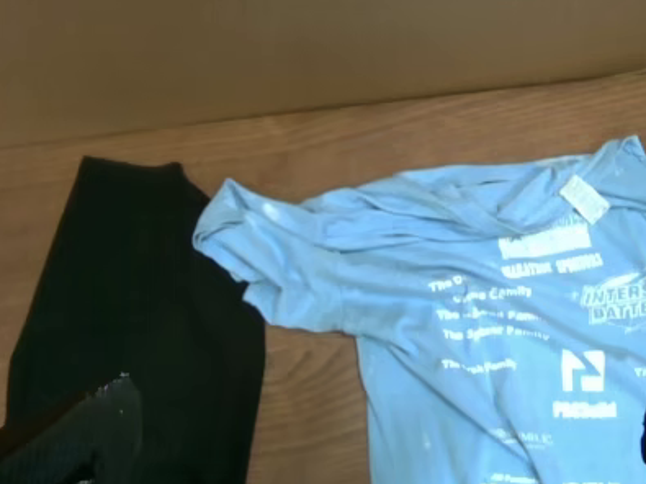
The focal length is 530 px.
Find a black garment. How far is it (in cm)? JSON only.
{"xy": [139, 313], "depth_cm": 49.2}
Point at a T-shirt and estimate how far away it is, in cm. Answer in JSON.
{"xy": [525, 311], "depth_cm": 50.1}
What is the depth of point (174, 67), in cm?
48.9
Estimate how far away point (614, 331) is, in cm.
49.5
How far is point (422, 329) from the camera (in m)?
0.493
